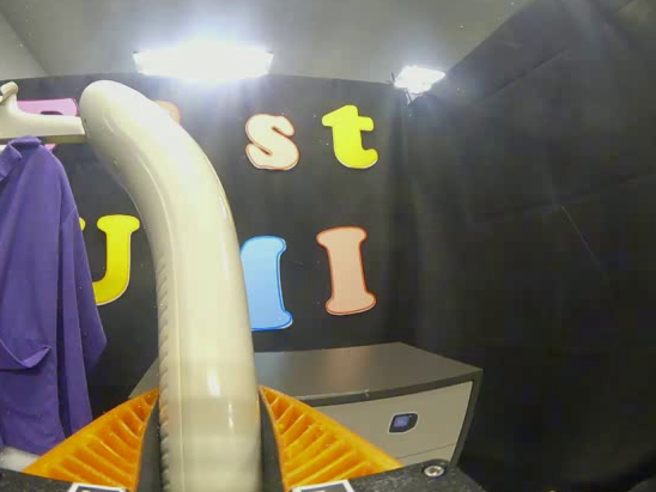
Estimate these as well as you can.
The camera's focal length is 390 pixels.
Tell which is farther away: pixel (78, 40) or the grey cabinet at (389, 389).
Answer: pixel (78, 40)
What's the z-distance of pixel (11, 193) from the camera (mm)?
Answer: approximately 449 millimetres
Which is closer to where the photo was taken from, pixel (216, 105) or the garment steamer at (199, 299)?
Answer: the garment steamer at (199, 299)
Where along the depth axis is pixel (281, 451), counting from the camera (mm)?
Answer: approximately 89 millimetres
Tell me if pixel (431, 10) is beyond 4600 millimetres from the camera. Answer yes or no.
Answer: no
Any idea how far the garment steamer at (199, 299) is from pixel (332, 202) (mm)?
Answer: approximately 1130 millimetres
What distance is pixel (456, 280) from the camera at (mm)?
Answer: approximately 1104 millimetres
